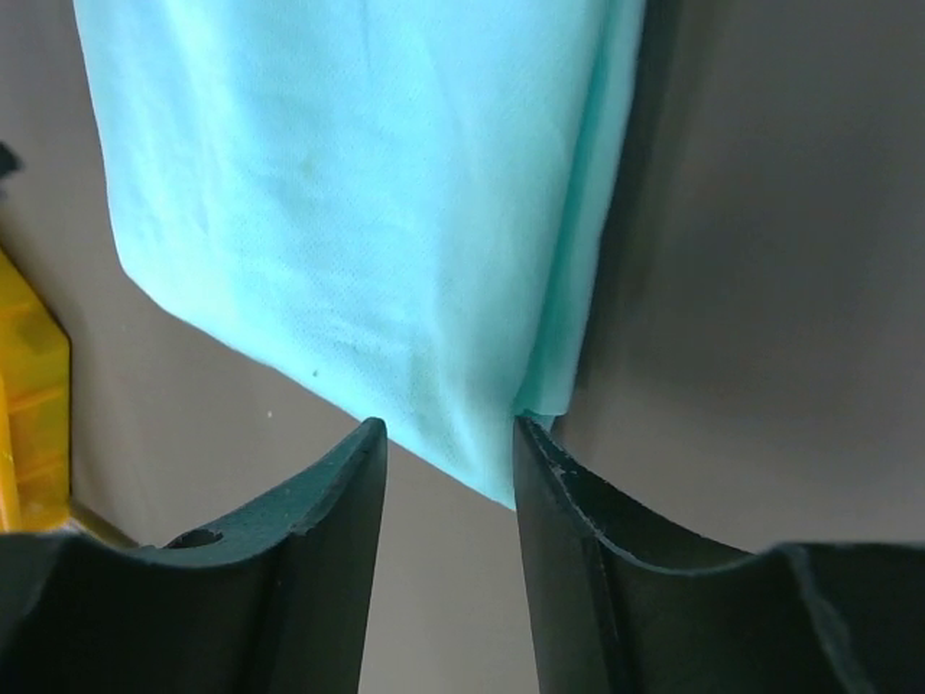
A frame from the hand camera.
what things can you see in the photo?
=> light blue cloth, yellow object, black gripper fingers, grey surface, dark thing at the left edge
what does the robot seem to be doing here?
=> grasping or folding a cloth
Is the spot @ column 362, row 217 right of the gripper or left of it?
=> Left.
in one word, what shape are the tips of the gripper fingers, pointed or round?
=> pointed
